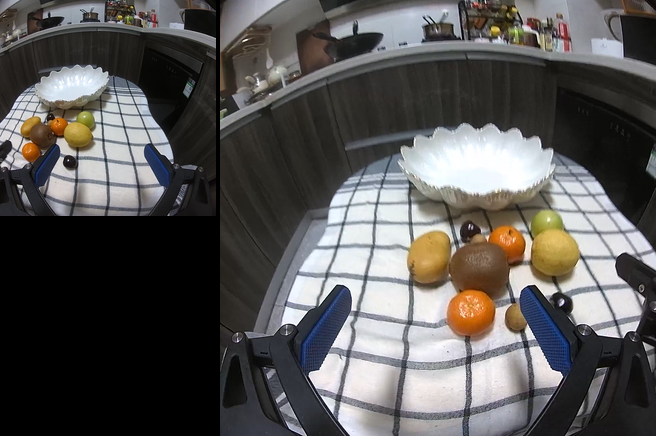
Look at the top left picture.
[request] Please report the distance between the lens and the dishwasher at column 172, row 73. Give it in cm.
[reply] Somewhere near 44.3 cm.
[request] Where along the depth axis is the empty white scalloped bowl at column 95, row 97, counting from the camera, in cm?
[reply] 30.8 cm or so.
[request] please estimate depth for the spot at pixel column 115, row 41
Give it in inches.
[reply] Roughly 28.1 in.
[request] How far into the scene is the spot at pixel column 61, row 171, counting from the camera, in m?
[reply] Around 0.166 m.
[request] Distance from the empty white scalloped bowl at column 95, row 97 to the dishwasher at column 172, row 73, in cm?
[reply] Straight line: 42.9 cm.
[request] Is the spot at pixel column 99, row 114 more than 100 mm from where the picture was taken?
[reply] Yes
